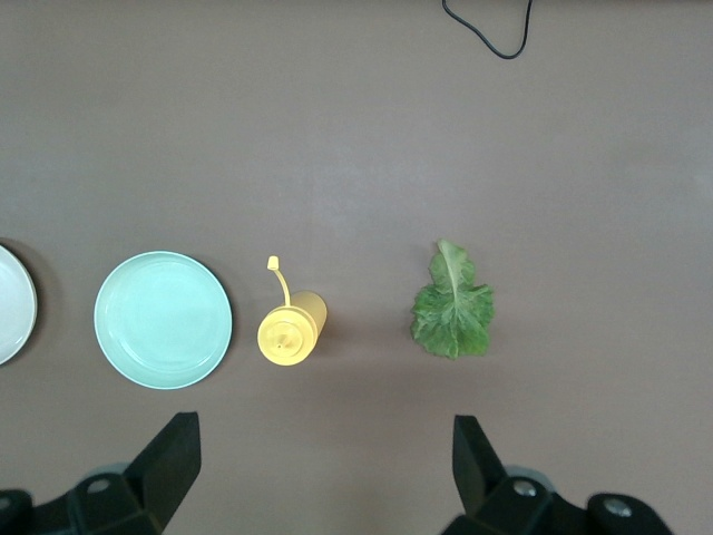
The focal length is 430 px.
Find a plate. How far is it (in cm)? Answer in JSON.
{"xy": [162, 309], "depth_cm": 62.5}
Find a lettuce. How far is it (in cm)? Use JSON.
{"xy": [453, 311], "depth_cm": 60.7}
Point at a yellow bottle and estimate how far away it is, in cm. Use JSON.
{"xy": [287, 333], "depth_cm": 45.2}
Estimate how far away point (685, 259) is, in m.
0.607
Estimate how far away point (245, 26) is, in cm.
60.2
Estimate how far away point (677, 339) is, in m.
0.615
